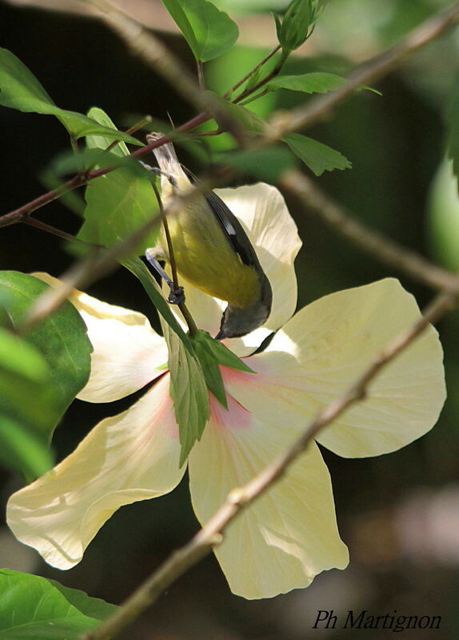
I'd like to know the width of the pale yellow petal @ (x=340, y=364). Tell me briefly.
The real-world width of the pale yellow petal @ (x=340, y=364) is close to 2.4 inches.
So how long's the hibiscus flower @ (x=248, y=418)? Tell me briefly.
The length of the hibiscus flower @ (x=248, y=418) is about 5.0 inches.
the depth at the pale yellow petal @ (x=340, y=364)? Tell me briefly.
The pale yellow petal @ (x=340, y=364) is at a depth of 14.0 inches.
